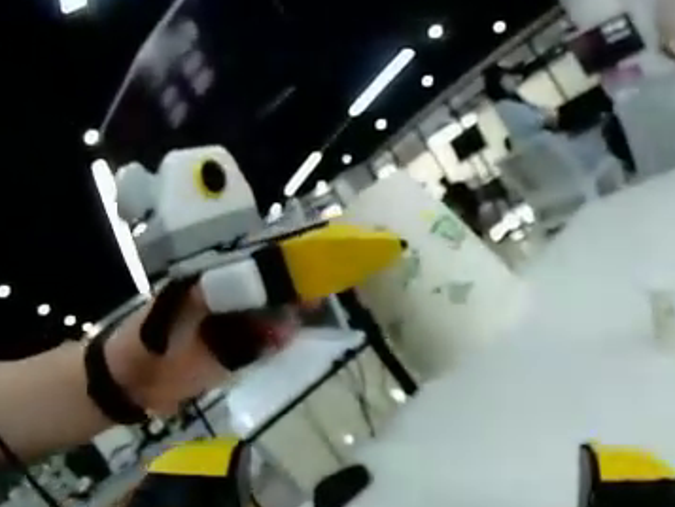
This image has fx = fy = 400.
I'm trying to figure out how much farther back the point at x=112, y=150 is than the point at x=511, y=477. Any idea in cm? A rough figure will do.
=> 52cm
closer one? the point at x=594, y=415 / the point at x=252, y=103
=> The point at x=594, y=415
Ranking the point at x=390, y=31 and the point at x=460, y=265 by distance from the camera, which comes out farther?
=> The point at x=390, y=31
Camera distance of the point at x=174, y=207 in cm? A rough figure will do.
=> 22cm
